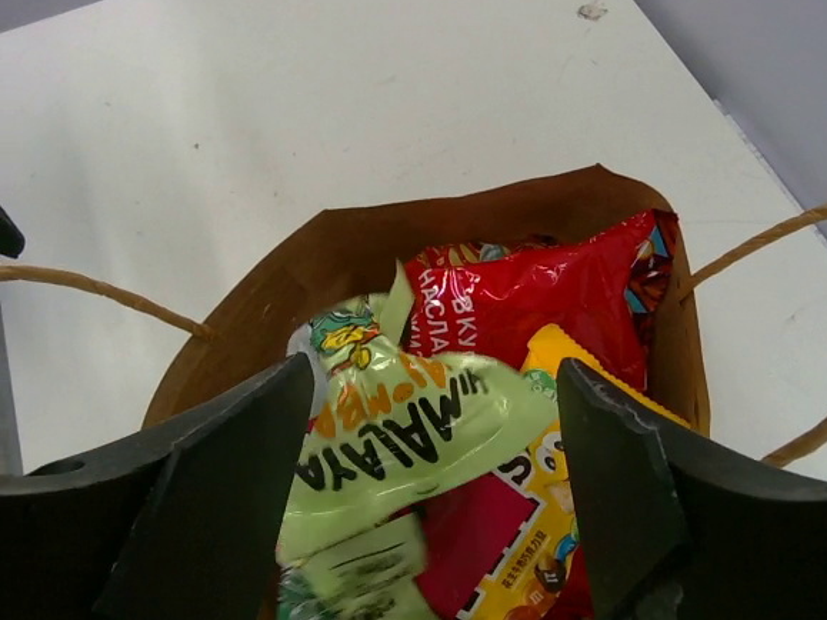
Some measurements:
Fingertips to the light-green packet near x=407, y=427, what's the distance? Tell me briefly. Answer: Around 0.029 m to the light-green packet near x=407, y=427.
